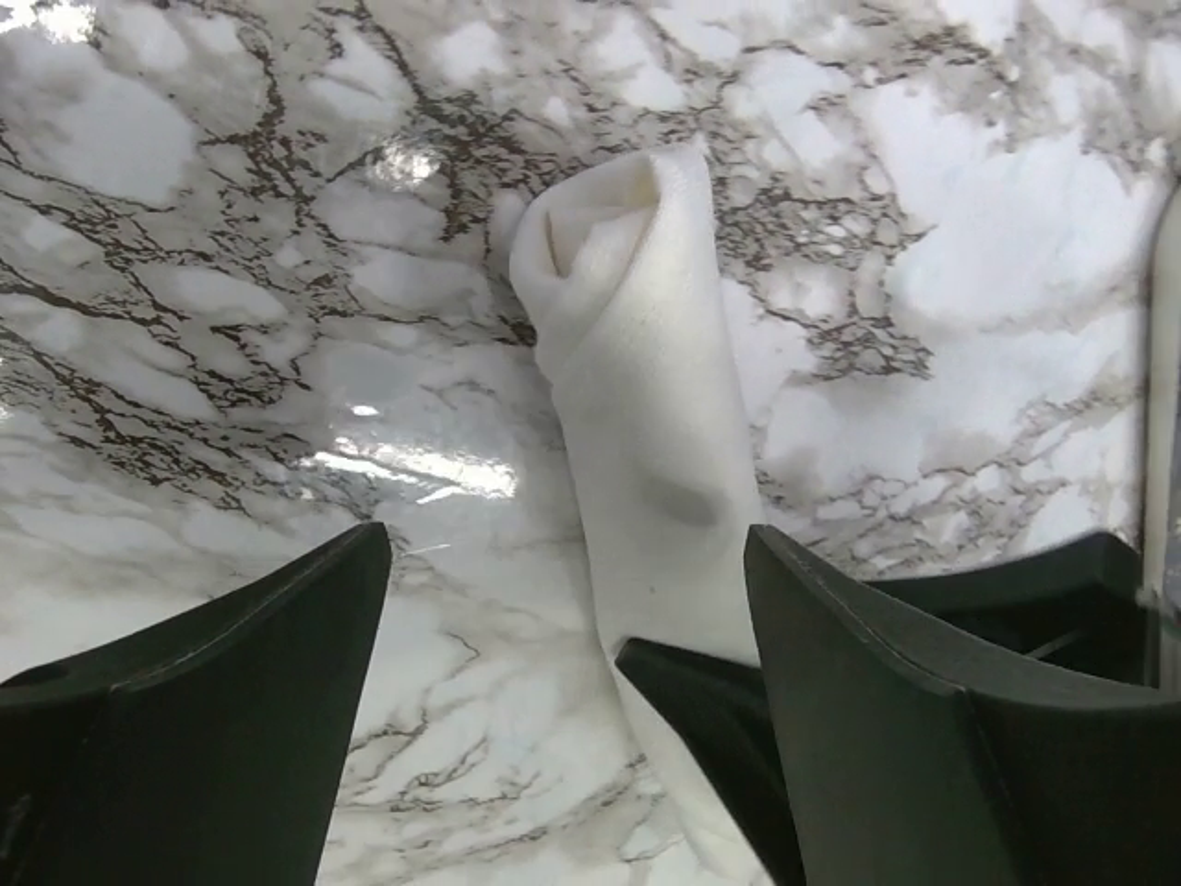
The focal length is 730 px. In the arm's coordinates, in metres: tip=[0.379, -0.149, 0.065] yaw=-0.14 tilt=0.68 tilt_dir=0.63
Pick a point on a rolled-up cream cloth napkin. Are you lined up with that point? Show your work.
Rolled-up cream cloth napkin: pixel (613, 263)
Where the gripper would land if lowered vertically: (474, 454)
Gap right in the picture ≈ 0.024 m
Gap up in the picture ≈ 0.052 m
Picture right, in the arm's axes = (cos(yaw), sin(yaw)) = (cos(-0.14), sin(-0.14)) = (0.990, -0.140)
Picture up, in the arm's axes = (-sin(yaw), cos(yaw)) = (0.140, 0.990)
Move = gap right × picture right + gap up × picture up = 0.024 × (0.990, -0.140) + 0.052 × (0.140, 0.990) = (0.031, 0.048) m
New position = tip + move = (0.379, -0.149) + (0.031, 0.048) = (0.410, -0.101) m
Distance to move = √(0.031² + 0.048²) = 0.057 m
Lined up (within 0.02 m)? 0.057 ≥ 0.02, so no
